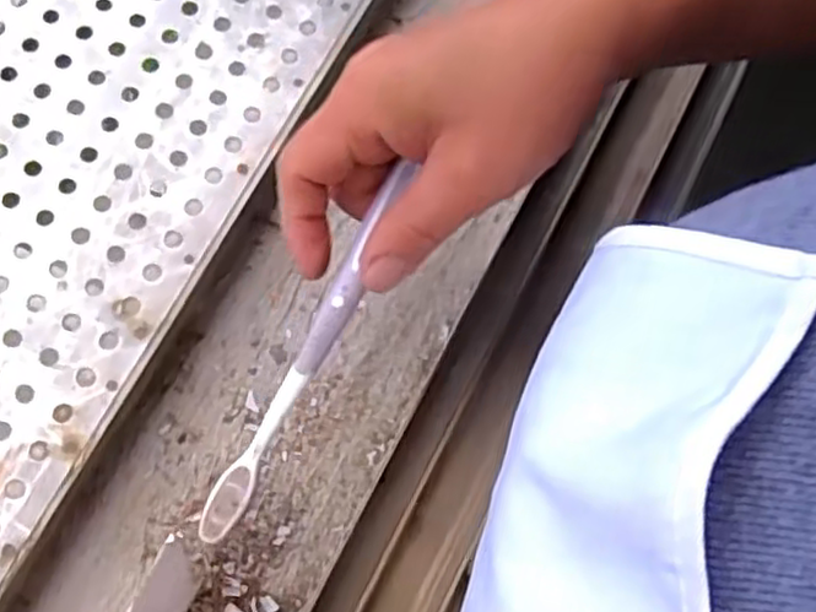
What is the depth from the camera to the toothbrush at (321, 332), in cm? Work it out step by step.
Edges: (412, 164), (202, 547)
Physical size parallel to the image plane ≈ 16.2 cm
Size in the image = √((412 − 202)² + (547 − 164)²) = 437 px
Focal length ≈ 830 px
Distance from the camera = focal length × physical size ÷ size in the image = 830 × 16.2 ÷ 437 = 30.8 cm
